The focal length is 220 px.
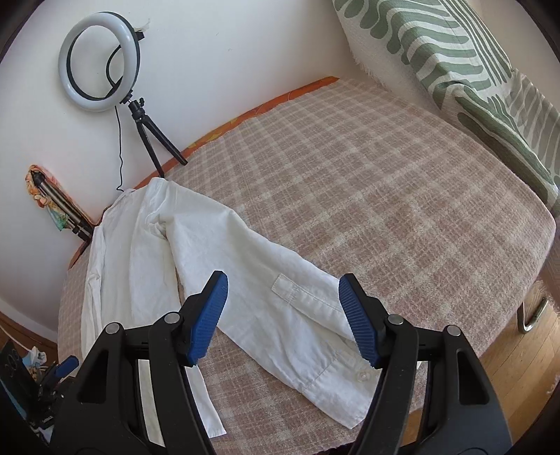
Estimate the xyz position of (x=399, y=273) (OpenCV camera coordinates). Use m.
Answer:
(0.111, 0.049, 0.176)

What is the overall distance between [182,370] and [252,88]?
578 mm

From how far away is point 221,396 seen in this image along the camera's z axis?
159mm

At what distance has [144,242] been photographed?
298mm

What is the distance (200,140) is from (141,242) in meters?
0.325

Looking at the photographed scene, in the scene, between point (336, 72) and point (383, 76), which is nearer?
point (383, 76)

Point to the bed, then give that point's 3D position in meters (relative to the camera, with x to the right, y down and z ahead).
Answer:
(368, 182), at (0.106, -0.047, 0.247)

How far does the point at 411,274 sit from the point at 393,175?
0.414 ft

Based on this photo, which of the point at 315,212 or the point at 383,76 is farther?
the point at 383,76

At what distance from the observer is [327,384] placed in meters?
0.141

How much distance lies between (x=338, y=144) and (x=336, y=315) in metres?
0.241

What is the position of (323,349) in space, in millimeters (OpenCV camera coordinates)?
(37, 112, 161)

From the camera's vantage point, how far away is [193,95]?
1.429ft

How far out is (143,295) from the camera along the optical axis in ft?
0.837

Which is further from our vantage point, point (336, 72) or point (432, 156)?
point (336, 72)

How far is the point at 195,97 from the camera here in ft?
1.445

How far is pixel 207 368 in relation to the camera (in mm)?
181

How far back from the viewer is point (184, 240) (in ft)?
0.839
